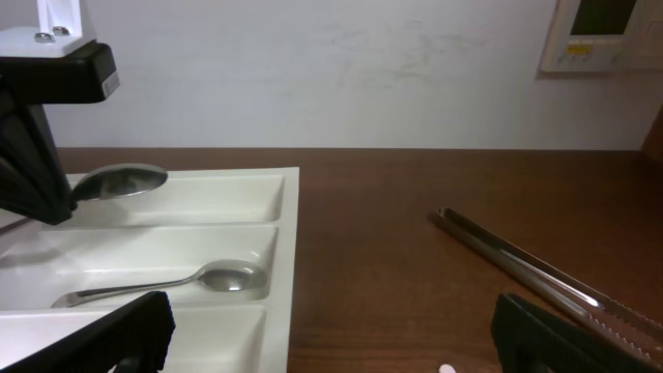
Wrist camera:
if the hand moves 20 inches straight ahead, does it still fall short of the spoon at pixel x=226, y=275 -> no
Operator question: is the spoon at pixel x=226, y=275 on the right of the gripper? -> no
